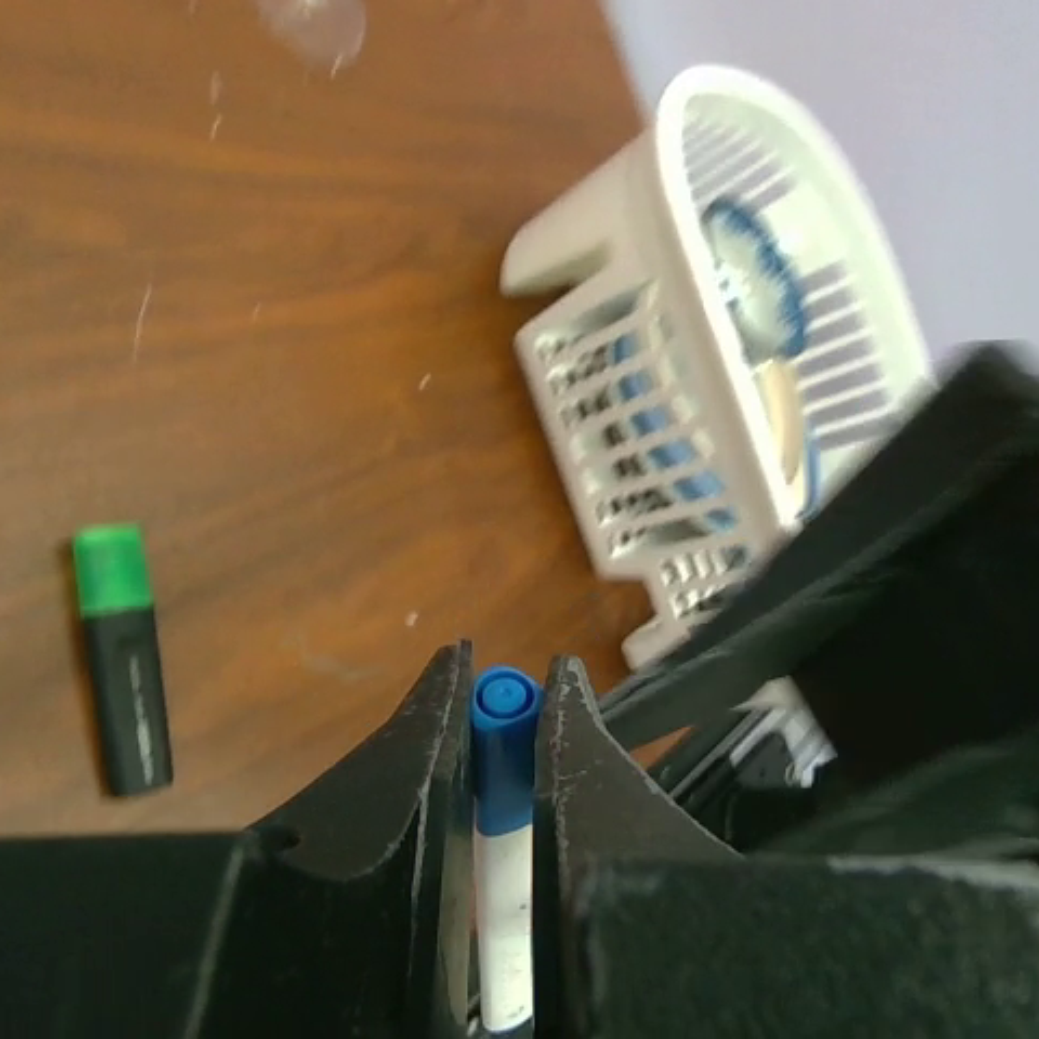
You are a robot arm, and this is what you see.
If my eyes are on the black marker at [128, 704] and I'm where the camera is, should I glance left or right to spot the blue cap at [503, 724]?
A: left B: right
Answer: B
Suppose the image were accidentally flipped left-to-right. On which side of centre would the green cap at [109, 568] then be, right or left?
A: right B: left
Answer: A
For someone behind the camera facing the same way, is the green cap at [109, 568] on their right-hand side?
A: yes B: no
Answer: B
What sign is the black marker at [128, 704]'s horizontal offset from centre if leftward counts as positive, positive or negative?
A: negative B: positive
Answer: B
